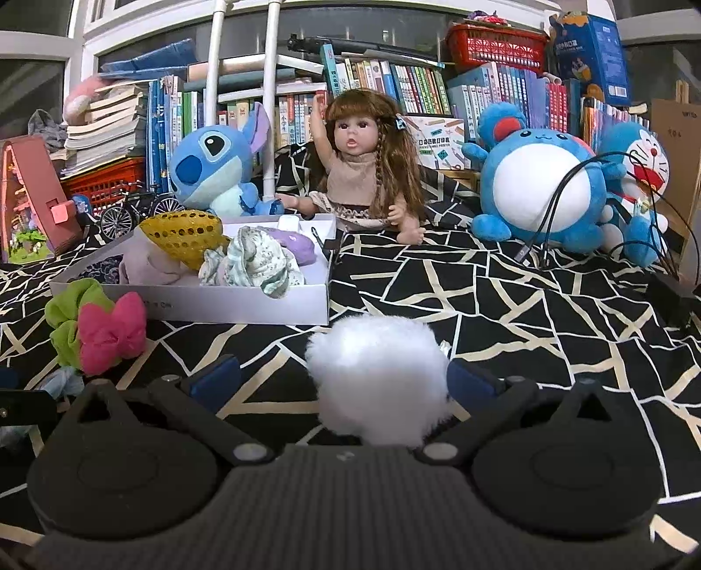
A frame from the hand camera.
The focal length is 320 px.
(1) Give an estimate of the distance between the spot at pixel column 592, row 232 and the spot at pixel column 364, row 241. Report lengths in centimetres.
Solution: The distance is about 32.2 cm.
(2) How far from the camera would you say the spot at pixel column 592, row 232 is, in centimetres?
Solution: Around 35.3 cm.
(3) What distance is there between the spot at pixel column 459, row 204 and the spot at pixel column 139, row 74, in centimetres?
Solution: I get 68.3 cm.
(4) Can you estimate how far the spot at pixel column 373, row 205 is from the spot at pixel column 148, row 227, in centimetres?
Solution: My estimate is 30.8 cm.
